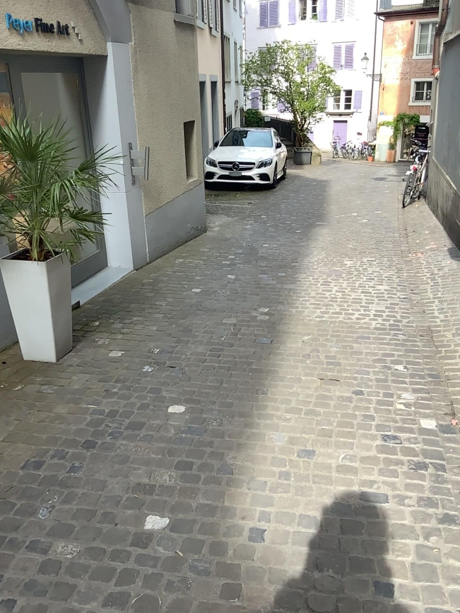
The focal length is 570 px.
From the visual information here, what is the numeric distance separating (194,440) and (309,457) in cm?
57

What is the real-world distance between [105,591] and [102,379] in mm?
1690

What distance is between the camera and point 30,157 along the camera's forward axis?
10.8ft

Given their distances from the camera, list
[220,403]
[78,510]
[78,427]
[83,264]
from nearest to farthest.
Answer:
[78,510] → [78,427] → [220,403] → [83,264]

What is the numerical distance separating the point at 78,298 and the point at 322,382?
2.35 meters

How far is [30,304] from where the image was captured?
3.64 m

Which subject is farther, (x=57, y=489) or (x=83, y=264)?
(x=83, y=264)

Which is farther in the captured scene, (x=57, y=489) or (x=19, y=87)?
(x=19, y=87)

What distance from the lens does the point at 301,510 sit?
2347mm

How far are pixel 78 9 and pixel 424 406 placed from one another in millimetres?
4075

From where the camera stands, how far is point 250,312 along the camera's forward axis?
4657 millimetres

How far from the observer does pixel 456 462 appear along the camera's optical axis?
267cm

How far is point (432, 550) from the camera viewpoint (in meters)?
2.13

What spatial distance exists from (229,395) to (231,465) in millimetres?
697

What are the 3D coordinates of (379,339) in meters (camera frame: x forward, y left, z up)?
(4.13, -1.07, -0.24)

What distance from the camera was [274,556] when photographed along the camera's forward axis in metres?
2.11

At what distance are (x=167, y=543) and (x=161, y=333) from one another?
219 cm

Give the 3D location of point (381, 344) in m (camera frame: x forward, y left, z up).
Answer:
(4.03, -1.07, -0.27)

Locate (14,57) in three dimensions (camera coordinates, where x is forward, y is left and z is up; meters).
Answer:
(4.34, 1.64, 1.89)

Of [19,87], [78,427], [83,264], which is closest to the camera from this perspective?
[78,427]

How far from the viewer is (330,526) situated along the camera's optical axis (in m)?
2.26

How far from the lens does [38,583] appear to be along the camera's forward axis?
198 centimetres

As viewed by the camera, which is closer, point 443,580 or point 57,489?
point 443,580
